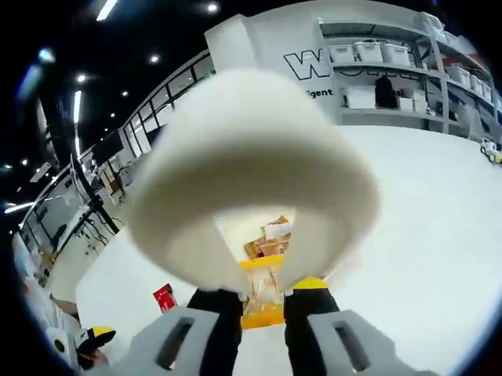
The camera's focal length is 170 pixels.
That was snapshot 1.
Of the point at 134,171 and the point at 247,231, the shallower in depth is the point at 247,231.
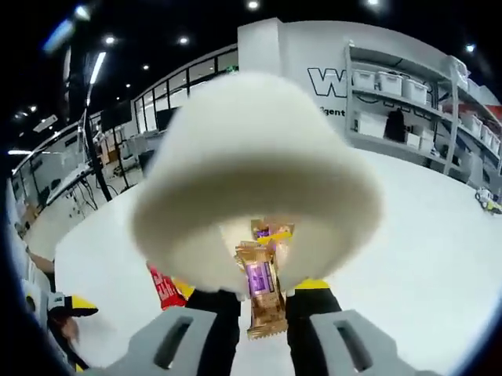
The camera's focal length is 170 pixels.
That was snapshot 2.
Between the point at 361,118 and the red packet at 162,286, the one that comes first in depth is the red packet at 162,286.
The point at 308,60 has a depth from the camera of 174.3 cm.
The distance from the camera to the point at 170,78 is 321.8 cm.
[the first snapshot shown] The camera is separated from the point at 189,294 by 20.5 cm.
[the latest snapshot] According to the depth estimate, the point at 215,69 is 270.3 cm from the camera.
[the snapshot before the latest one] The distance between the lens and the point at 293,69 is 181.3 cm.
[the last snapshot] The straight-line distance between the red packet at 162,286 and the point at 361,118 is 212.9 cm.
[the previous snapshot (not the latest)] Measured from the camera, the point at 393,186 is 27.2 cm away.
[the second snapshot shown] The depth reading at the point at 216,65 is 265.0 cm.
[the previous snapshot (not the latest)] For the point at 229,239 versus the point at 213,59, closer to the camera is the point at 229,239.
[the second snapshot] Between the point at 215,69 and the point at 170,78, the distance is 169.5 cm.
